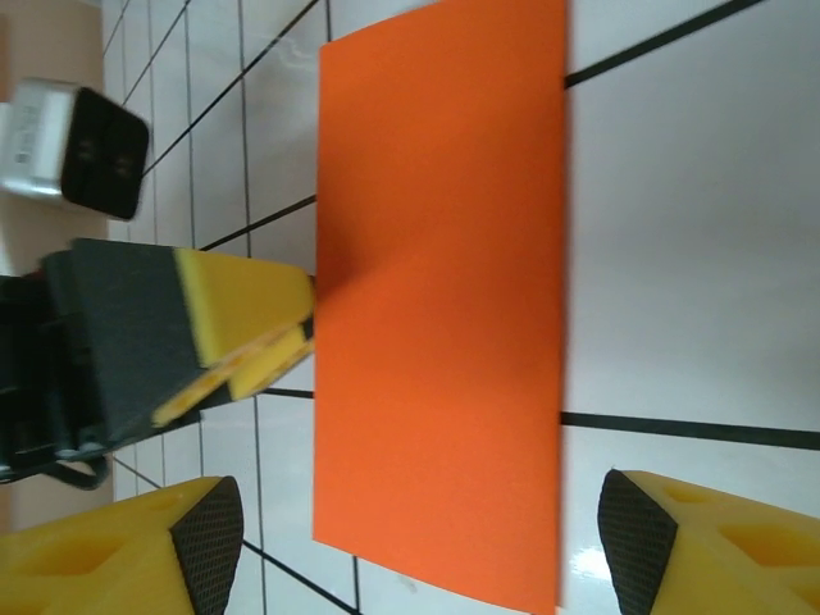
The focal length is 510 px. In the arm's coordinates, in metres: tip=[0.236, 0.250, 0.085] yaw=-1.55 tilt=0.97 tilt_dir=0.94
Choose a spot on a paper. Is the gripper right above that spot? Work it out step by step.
Paper: at (442, 322)
Going straight down, the gripper lands at: (618, 443)
Offset right in the image ≈ -0.059 m
Offset up in the image ≈ 0.036 m
Image right, in the arm's axes = (cos(yaw), sin(yaw)) = (cos(-1.55), sin(-1.55)) = (0.021, -1.000)
Image up, in the arm's axes = (-sin(yaw), cos(yaw)) = (1.000, 0.021)
Move = offset right × image right + offset up × image up = -0.059 × (0.021, -1.000) + 0.036 × (1.000, 0.021) = (0.035, 0.060) m
Target = tip + move = (0.236, 0.250) + (0.035, 0.060) = (0.271, 0.310) m
Length of the move = √(0.035² + 0.060²) = 0.069 m
Lined up (within 0.02 m)? 0.069 ≥ 0.02, so no
